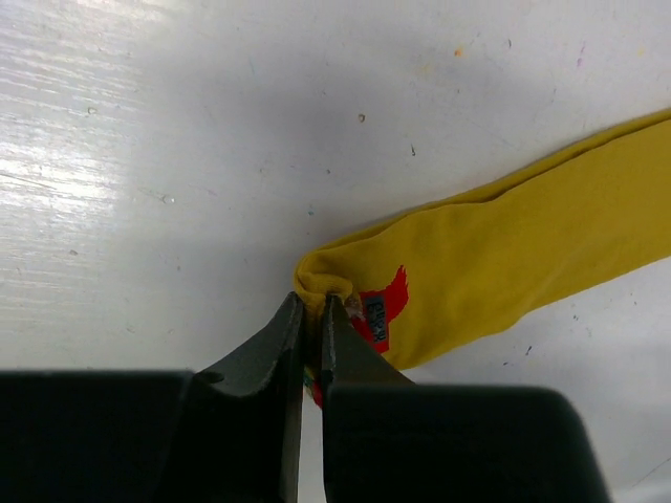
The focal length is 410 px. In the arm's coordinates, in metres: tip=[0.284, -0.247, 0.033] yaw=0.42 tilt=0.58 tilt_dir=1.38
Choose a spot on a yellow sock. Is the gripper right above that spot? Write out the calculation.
Yellow sock: at (441, 277)
Going straight down, the gripper lands at: (308, 288)
Gap right in the image ~ 0.064 m
Gap up in the image ~ -0.008 m (as if seen from straight overhead; perspective puts the point's pixel above the landing spot)
Image right, in the arm's axes = (cos(yaw), sin(yaw)) = (cos(0.42), sin(0.42)) = (0.913, 0.408)
Image up, in the arm's axes = (-sin(yaw), cos(yaw)) = (-0.408, 0.913)
Move = gap right * image right + gap up * image up = 0.064 * (0.913, 0.408) + (-0.008) * (-0.408, 0.913) = (0.062, 0.019) m
Goal = tip + move = (0.284, -0.247) + (0.062, 0.019) = (0.346, -0.228) m
Distance to move = sqrt(0.062**2 + 0.019**2) = 0.065 m
Lined up (within 0.02 m)? 0.065 >= 0.02, so no
